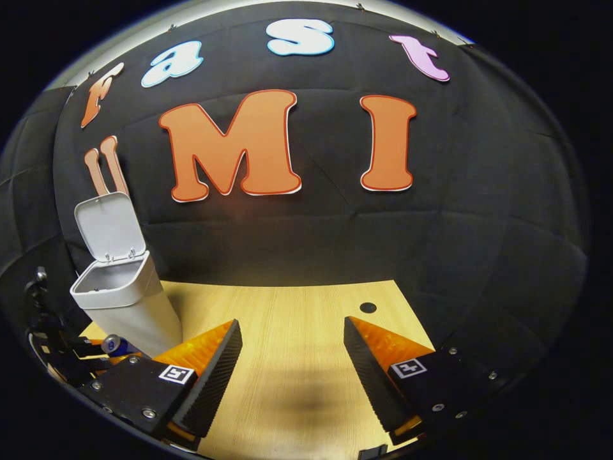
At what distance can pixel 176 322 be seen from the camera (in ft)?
1.46

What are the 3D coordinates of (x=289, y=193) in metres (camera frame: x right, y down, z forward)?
(-0.041, -0.105, 0.512)

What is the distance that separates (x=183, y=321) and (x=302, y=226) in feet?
1.62

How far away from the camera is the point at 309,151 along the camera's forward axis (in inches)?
18.43

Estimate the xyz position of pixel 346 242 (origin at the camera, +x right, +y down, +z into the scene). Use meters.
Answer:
(0.117, 0.040, 0.590)

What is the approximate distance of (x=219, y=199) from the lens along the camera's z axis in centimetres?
50.6

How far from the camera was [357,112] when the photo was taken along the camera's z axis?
1.410ft

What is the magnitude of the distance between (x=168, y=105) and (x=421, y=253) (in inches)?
36.89

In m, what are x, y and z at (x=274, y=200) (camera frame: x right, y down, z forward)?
(-0.082, -0.087, 0.518)

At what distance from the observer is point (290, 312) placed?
552mm

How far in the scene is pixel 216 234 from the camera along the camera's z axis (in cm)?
55.5

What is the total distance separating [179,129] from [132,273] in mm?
465

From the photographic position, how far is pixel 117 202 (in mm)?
339

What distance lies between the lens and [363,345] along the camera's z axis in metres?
0.10

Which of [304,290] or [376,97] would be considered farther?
[304,290]

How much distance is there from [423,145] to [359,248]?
39.6cm

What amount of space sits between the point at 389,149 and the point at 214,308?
2.398 ft

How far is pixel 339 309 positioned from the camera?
558mm

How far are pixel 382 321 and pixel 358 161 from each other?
1.593ft

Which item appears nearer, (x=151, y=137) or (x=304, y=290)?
(x=151, y=137)

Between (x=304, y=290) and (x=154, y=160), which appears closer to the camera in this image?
(x=154, y=160)
